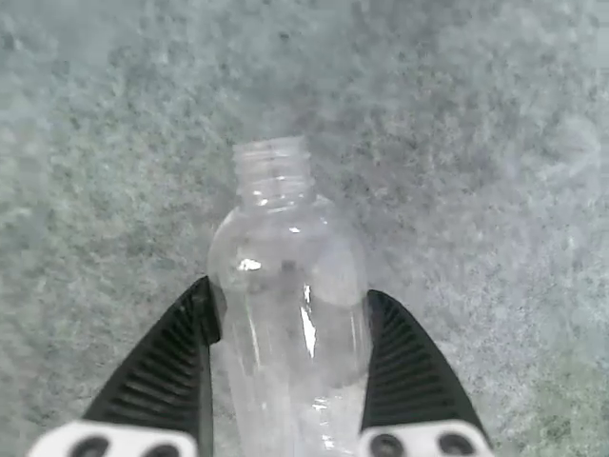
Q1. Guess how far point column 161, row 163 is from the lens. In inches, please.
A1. About 5.5 in.

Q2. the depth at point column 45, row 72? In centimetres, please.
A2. About 12.7 cm.

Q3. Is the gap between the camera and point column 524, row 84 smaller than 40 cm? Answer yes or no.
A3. Yes.

